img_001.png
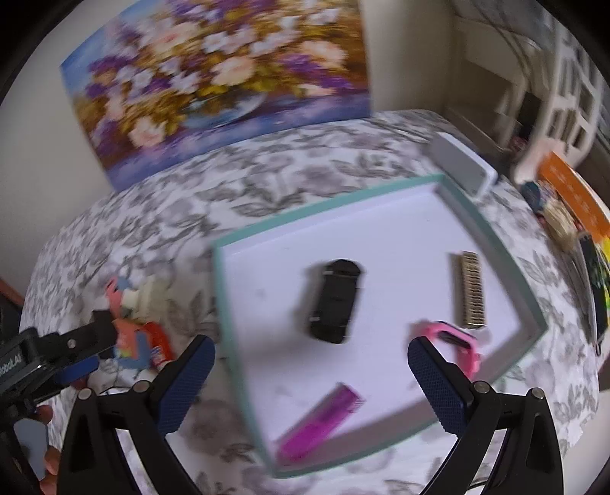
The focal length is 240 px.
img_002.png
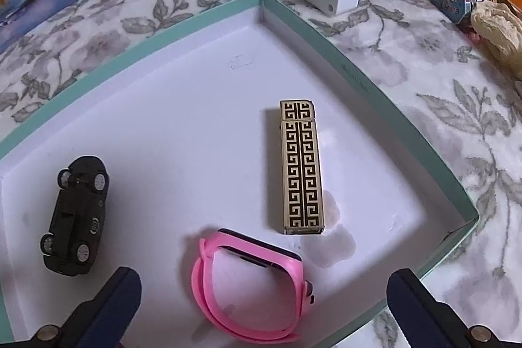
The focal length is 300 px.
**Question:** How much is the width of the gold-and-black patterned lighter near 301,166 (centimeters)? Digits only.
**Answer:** 2.1

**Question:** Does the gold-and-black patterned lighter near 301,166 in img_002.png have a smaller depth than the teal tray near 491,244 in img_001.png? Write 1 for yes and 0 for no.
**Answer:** 1

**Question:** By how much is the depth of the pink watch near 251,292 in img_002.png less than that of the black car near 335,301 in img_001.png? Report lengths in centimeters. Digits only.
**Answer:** 3.7

